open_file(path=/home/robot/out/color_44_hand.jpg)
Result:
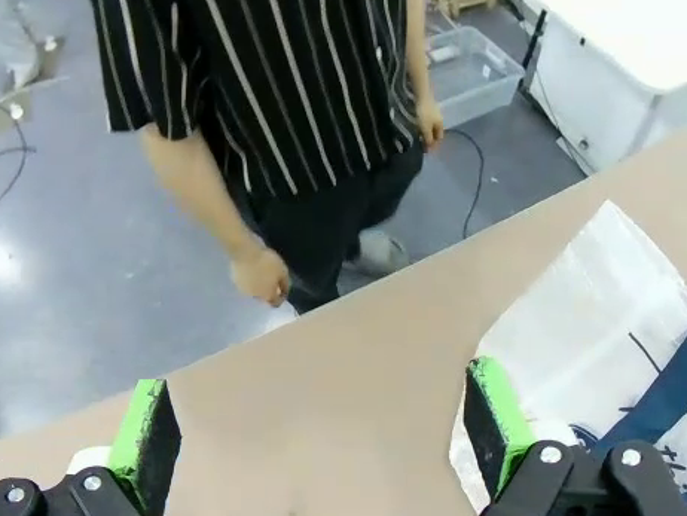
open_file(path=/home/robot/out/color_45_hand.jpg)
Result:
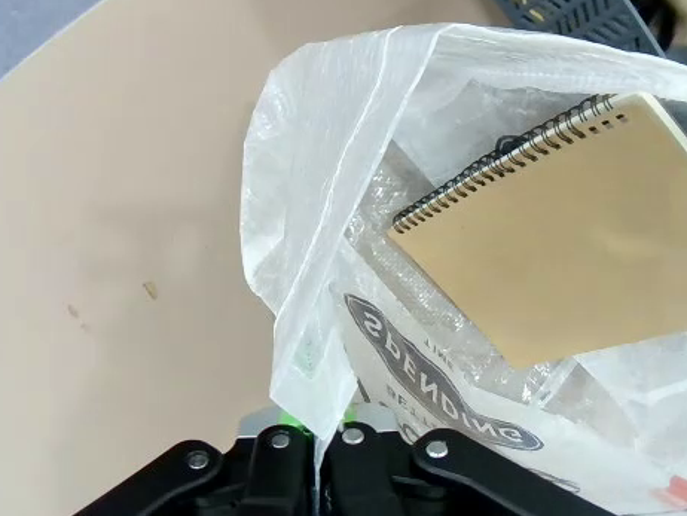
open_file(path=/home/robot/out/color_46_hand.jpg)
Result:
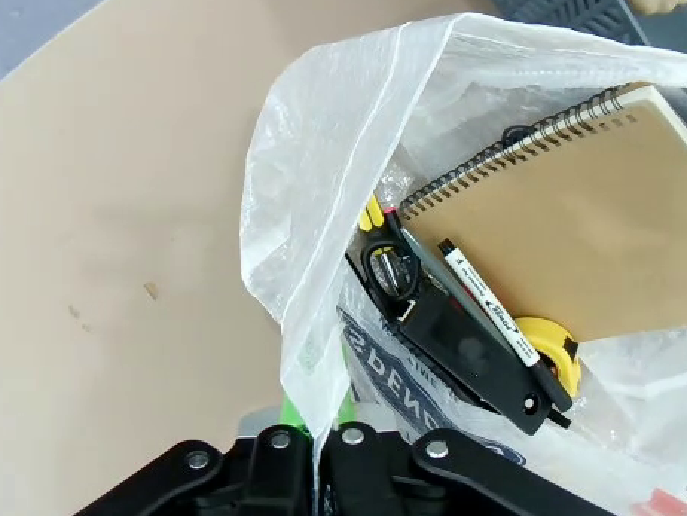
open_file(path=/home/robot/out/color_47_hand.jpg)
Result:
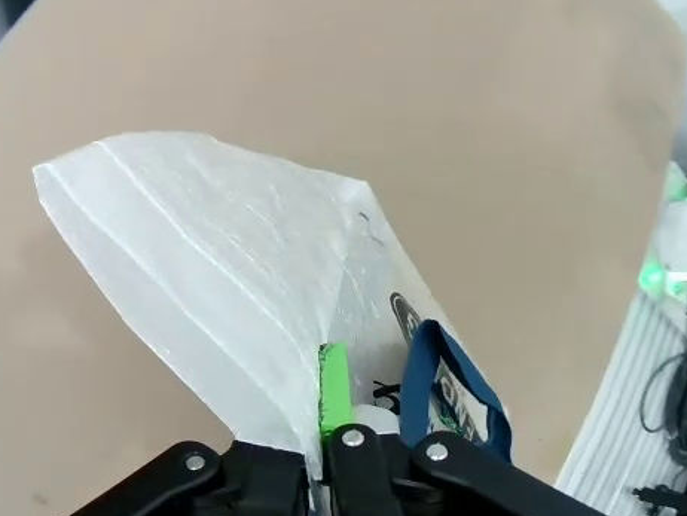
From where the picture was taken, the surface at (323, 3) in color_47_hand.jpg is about 38.9 cm away.
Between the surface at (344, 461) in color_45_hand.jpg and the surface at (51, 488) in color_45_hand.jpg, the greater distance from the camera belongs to the surface at (51, 488) in color_45_hand.jpg.
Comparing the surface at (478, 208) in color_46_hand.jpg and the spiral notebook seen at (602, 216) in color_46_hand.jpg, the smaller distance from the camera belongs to the spiral notebook seen at (602, 216) in color_46_hand.jpg.
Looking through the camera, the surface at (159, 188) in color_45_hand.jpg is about 34.3 cm away.
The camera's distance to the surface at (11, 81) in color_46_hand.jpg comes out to 32.4 cm.
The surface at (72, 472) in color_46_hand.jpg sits 34.9 cm from the camera.
